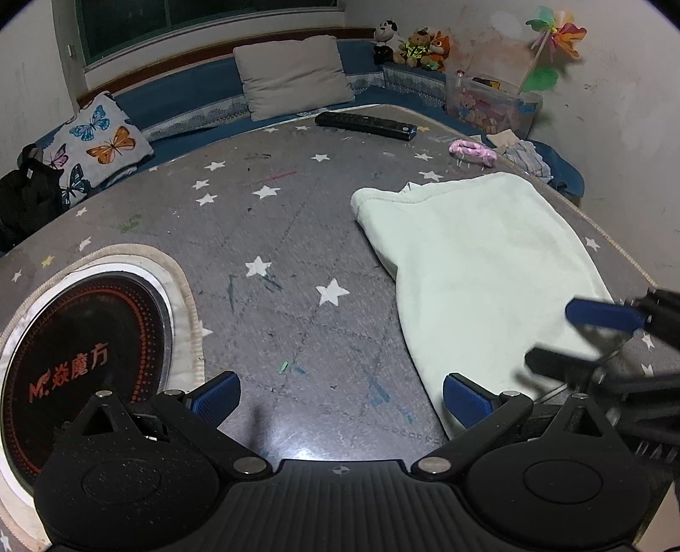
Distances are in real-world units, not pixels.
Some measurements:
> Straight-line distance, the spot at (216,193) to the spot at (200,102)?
approximately 1.532 meters
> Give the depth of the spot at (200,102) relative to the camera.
approximately 1.363 meters
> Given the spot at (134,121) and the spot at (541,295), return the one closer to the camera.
the spot at (541,295)
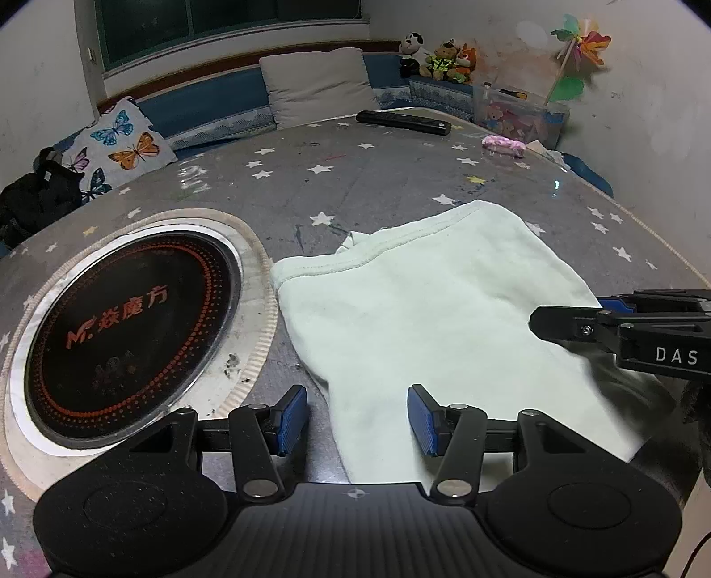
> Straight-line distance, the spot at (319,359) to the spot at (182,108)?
approximately 1.824 meters
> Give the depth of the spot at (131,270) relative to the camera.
approximately 0.271 meters
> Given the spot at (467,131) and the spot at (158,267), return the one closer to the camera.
the spot at (158,267)
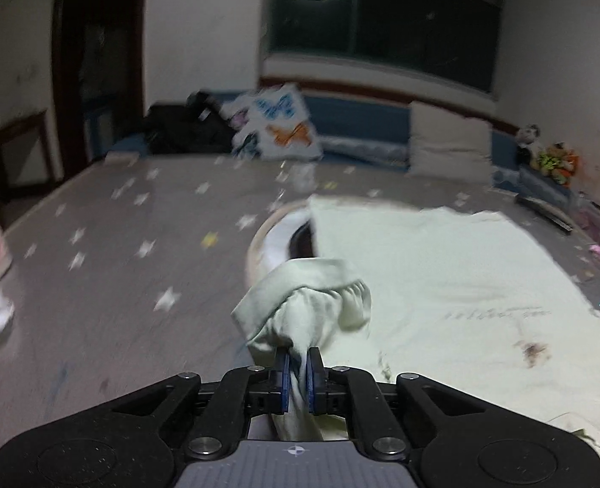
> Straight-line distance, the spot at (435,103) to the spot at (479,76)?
approximately 0.719 meters
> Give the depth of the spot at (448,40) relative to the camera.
approximately 2.258 meters
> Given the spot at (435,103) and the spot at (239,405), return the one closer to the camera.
the spot at (239,405)
